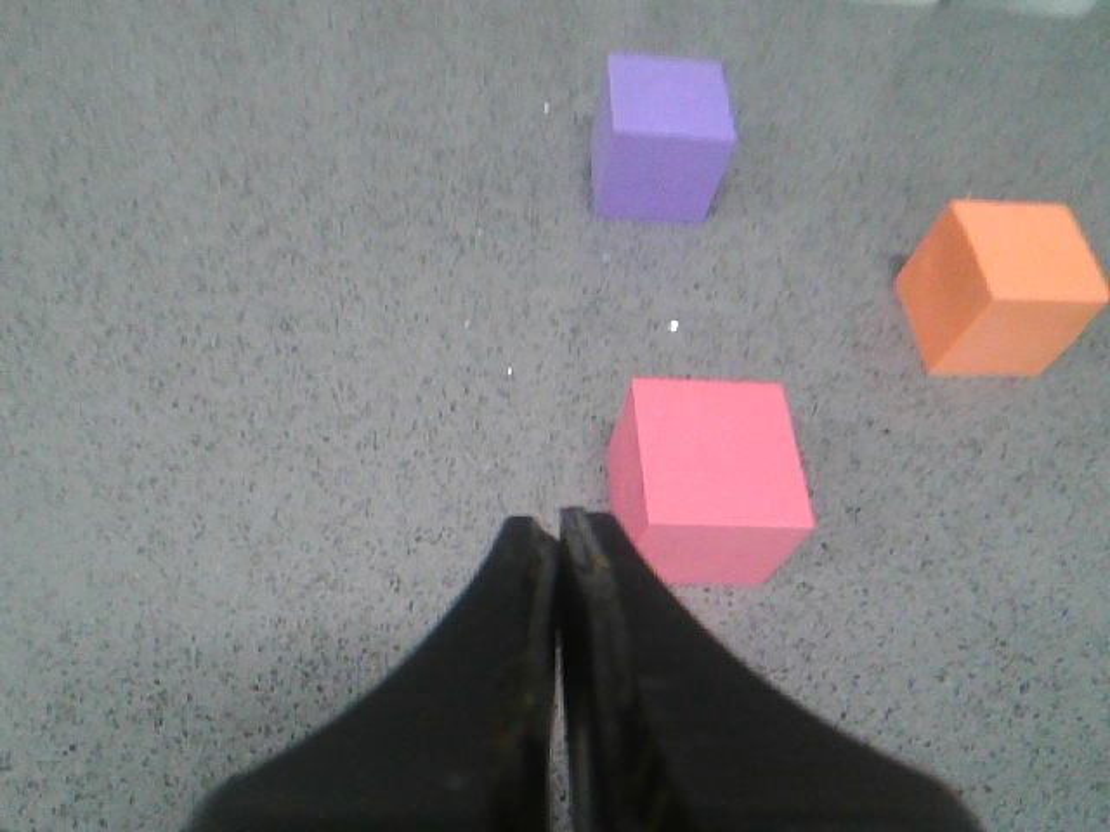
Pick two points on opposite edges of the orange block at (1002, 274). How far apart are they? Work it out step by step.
True span: about 8.2 cm
Endpoints: (1000, 373), (1004, 203)
Span in pixels = sqrt((1004 - 1000)^2 + (373 - 203)^2) = 170 px
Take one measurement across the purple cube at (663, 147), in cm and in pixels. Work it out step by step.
True span: about 8.1 cm
Endpoints: (658, 219), (670, 58)
Span in pixels = sqrt((670 - 658)^2 + (219 - 58)^2) = 161 px
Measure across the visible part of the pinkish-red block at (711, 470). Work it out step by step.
True span: about 8.0 cm
Endpoints: (711, 382), (711, 583)
Span in pixels = 583 - 382 = 201 px
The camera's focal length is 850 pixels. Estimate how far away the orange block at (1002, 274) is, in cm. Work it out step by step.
Depth = focal length * true span / span in pixels = 850 * 8.2 / 170 = 41.0 cm
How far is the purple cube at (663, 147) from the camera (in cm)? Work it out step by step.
Depth = focal length * true span / span in pixels = 850 * 8.1 / 161 = 42.8 cm
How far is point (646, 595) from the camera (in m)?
0.09
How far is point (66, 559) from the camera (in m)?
0.32
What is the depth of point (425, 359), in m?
0.39
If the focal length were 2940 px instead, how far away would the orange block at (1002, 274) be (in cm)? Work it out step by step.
Depth = focal length * true span / span in pixels = 2940 * 8.2 / 170 = 141.8 cm
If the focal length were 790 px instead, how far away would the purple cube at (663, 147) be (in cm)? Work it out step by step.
Depth = focal length * true span / span in pixels = 790 * 8.1 / 161 = 39.7 cm
